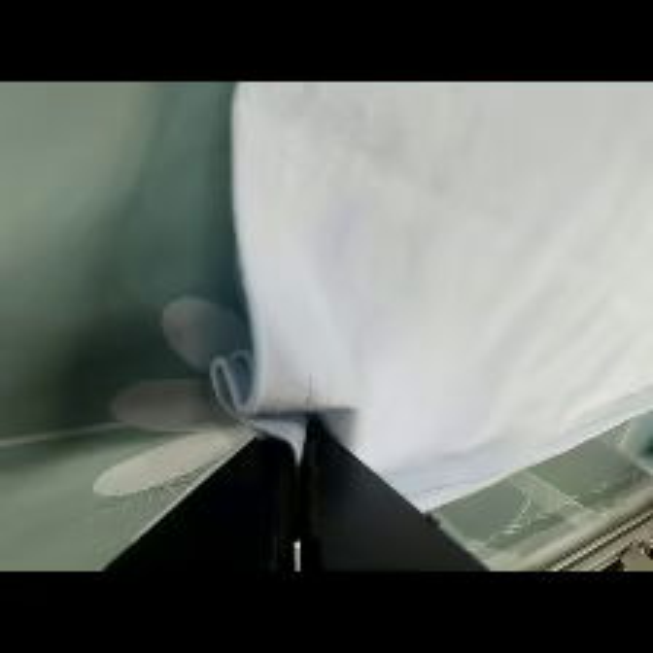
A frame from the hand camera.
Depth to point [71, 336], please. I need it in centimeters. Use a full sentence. Point [71, 336] is at a depth of 12.3 cm.
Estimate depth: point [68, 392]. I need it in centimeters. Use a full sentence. Relative to the camera, point [68, 392] sits at a depth of 13.1 cm.
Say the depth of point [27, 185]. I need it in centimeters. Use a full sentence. Relative to the camera, point [27, 185] sits at a depth of 10.3 cm.
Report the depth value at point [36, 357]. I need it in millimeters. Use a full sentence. In this image, the depth of point [36, 357] is roughly 122 mm.
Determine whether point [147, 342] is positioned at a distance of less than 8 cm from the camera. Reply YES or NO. NO
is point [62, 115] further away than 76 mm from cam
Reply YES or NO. YES
